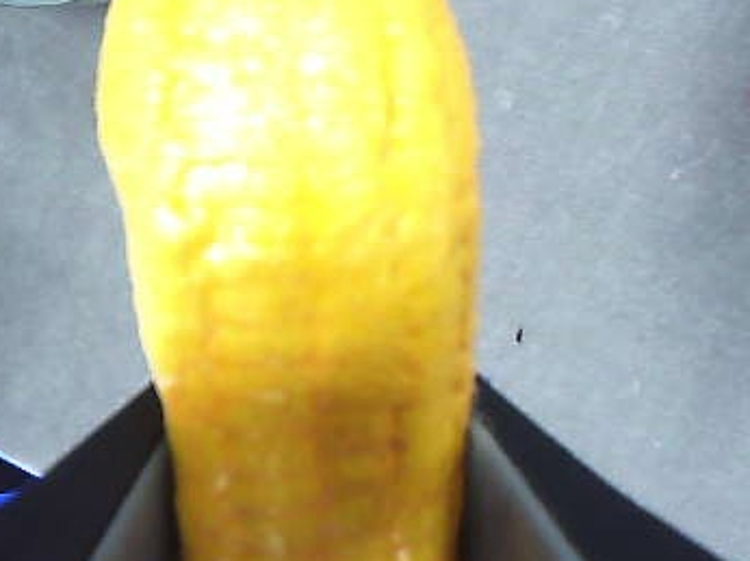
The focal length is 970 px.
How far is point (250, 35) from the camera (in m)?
0.096
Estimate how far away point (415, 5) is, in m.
0.103
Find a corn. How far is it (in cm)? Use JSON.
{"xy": [295, 341], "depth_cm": 9.7}
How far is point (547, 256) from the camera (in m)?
0.394
